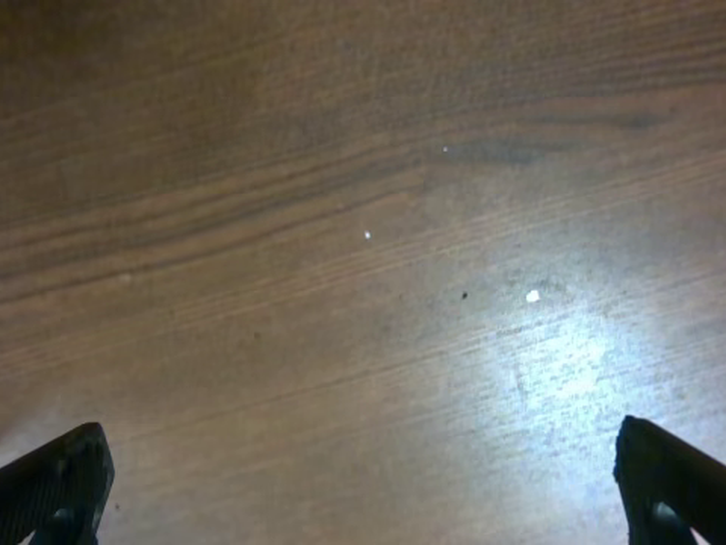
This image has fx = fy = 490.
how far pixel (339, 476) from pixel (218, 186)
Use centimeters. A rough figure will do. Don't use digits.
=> fifteen centimetres
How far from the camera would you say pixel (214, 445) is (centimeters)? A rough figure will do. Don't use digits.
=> twenty-two centimetres
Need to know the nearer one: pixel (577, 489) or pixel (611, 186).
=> pixel (611, 186)
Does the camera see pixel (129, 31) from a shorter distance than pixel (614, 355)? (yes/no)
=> yes
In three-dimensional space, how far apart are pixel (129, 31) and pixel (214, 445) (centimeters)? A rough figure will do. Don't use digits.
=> seventeen centimetres
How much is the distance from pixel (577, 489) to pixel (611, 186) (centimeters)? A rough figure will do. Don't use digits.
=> fifteen centimetres
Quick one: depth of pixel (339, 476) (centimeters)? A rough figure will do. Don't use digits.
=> twenty-three centimetres
